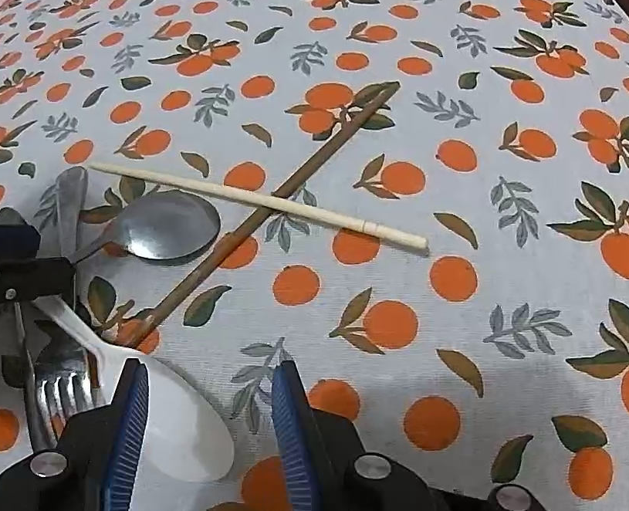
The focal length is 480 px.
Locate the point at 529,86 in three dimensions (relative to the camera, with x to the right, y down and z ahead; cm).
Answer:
(13.6, -10.0, 25.8)

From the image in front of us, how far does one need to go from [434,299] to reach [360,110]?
11.8 centimetres

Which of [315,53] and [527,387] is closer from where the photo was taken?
[527,387]

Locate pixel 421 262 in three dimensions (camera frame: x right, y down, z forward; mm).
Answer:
(46, 3, 202)

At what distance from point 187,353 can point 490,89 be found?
221 mm

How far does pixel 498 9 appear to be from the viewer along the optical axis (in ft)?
1.005

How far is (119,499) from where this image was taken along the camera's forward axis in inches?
2.82

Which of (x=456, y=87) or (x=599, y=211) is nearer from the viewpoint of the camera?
(x=599, y=211)

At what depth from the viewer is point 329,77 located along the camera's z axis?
0.274 metres

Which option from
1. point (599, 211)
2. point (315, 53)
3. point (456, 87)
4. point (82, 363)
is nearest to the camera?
point (82, 363)

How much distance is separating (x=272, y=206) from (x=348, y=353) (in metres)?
0.080

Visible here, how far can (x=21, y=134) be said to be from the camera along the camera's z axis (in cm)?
28.5

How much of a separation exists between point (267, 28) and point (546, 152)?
206mm

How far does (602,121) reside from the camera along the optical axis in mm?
239

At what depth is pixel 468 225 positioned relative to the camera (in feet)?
0.690

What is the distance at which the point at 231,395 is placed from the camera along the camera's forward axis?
0.585ft

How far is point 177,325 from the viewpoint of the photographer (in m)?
0.196

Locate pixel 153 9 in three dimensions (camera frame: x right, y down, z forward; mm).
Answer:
(-129, -214, 353)

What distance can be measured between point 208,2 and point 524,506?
393mm

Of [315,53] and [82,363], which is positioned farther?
[315,53]

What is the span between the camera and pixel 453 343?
0.182 m

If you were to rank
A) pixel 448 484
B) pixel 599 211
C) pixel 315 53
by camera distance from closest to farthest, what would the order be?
pixel 448 484 → pixel 599 211 → pixel 315 53

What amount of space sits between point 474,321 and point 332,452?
4.61 inches
